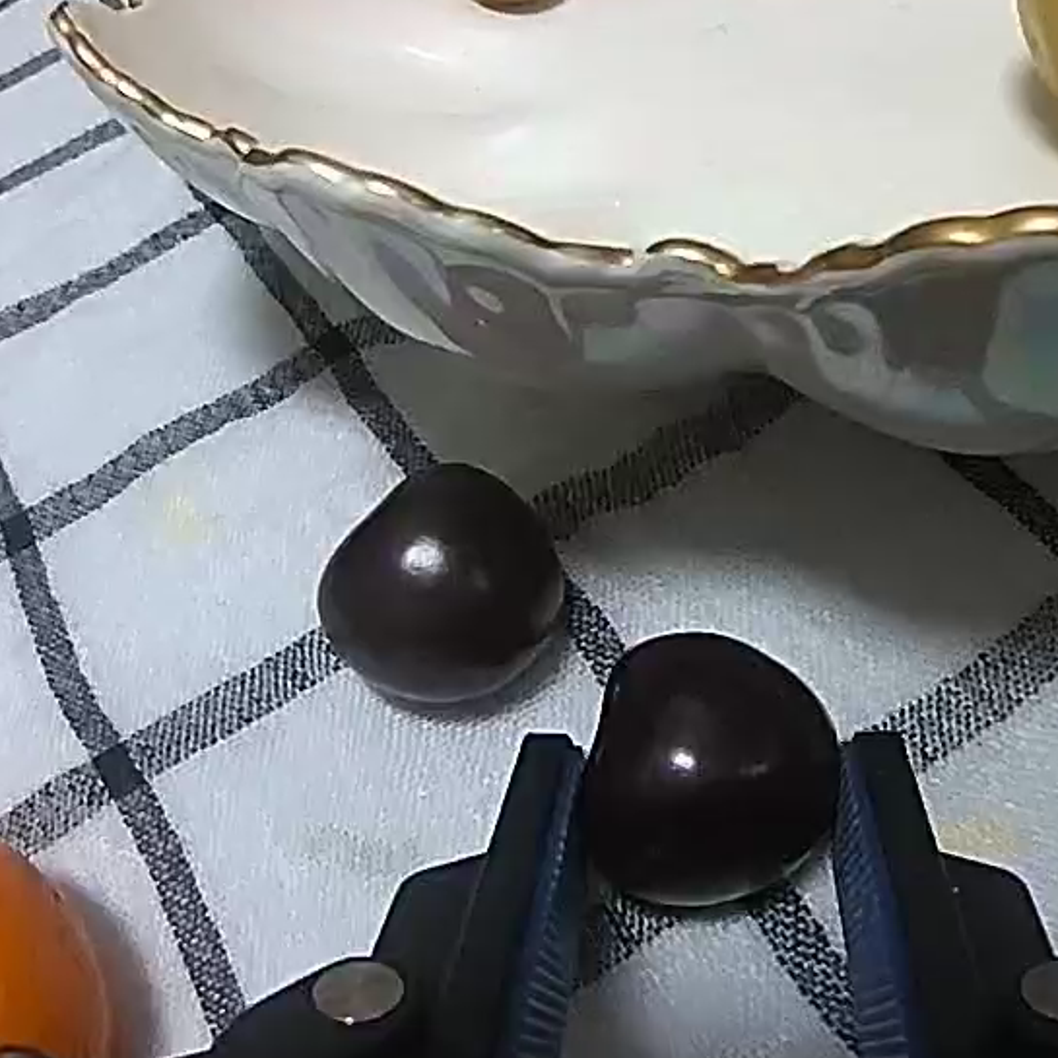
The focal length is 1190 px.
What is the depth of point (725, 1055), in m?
0.11
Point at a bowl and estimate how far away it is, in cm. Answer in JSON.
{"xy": [917, 294], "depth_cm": 9.1}
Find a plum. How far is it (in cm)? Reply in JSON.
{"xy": [711, 767], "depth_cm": 11.3}
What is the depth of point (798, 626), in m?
0.15
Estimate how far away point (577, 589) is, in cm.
15.2
